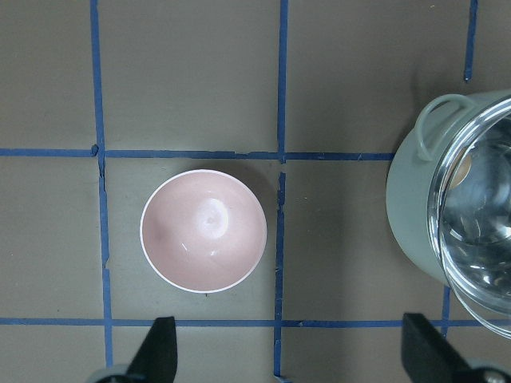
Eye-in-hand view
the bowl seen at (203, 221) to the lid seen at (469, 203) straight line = 343 millimeters
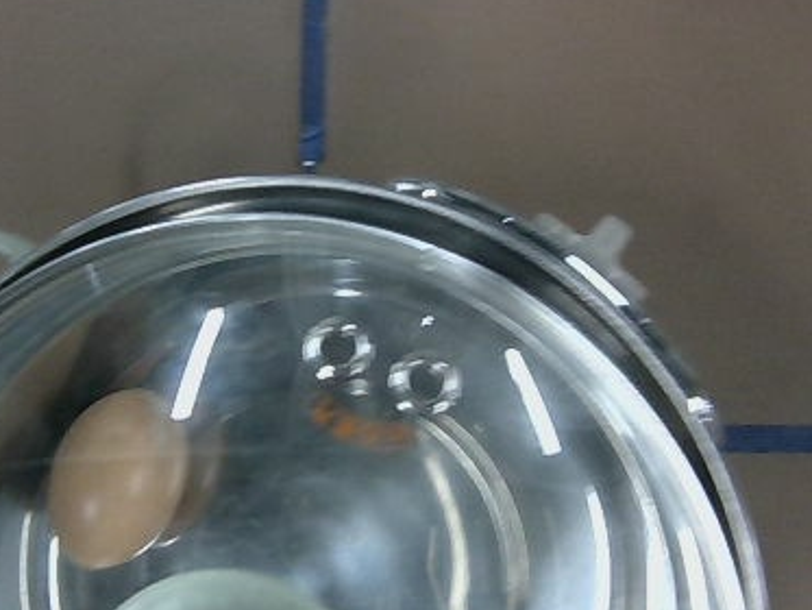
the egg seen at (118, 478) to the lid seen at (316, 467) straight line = 65 millimeters
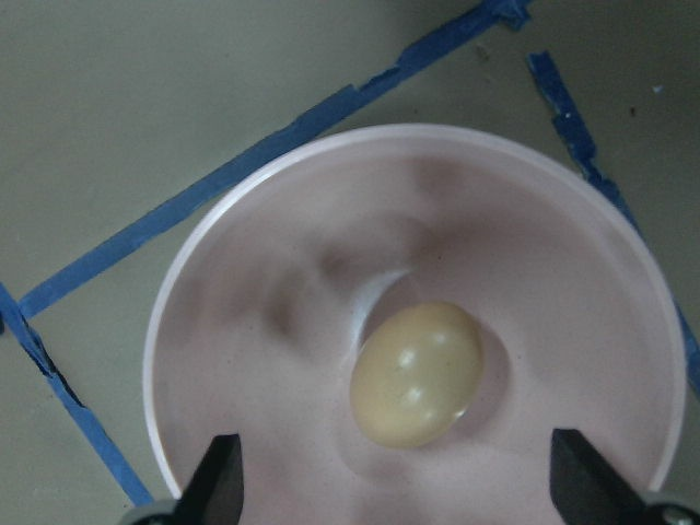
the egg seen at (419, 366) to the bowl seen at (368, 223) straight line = 54 millimeters
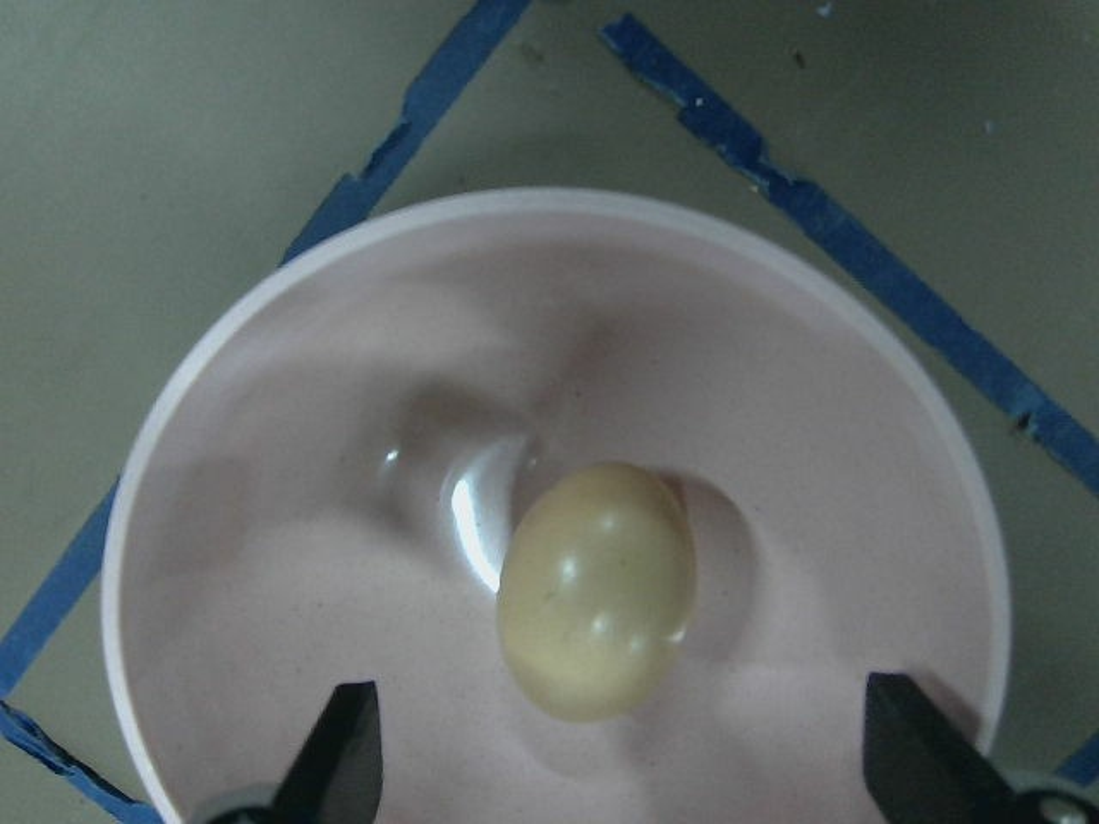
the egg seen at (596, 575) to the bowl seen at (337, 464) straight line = 62 millimeters
